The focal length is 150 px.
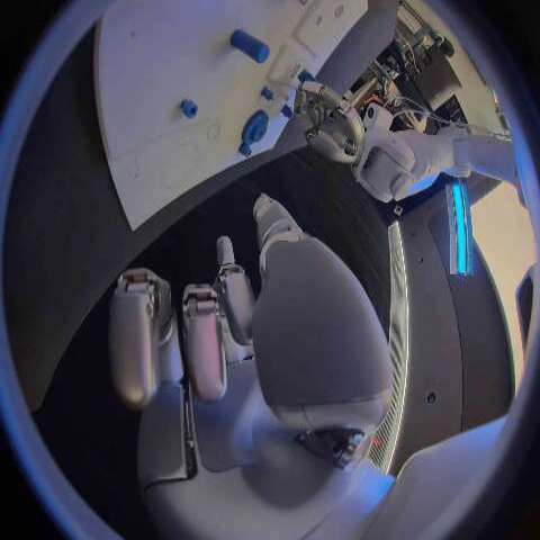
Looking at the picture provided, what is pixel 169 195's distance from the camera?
193 millimetres

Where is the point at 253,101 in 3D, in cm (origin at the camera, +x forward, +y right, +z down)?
(18.2, -1.9, -21.2)

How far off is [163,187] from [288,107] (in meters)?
0.276

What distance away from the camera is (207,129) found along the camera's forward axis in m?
0.162

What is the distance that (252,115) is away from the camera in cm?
20.8

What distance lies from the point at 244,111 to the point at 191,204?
0.181 meters

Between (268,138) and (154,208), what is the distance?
290mm

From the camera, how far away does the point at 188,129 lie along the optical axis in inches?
5.40

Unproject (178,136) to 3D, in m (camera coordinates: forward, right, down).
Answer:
(0.132, -0.101, -0.124)

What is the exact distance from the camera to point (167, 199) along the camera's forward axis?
0.640 feet

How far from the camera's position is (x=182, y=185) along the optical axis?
0.673ft

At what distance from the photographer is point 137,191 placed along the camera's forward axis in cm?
13.4

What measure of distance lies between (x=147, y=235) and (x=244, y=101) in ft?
0.781

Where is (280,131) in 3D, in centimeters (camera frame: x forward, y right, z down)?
(33.6, 3.9, -29.4)

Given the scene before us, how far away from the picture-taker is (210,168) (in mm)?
236

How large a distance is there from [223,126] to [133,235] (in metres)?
0.193

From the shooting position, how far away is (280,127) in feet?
1.050
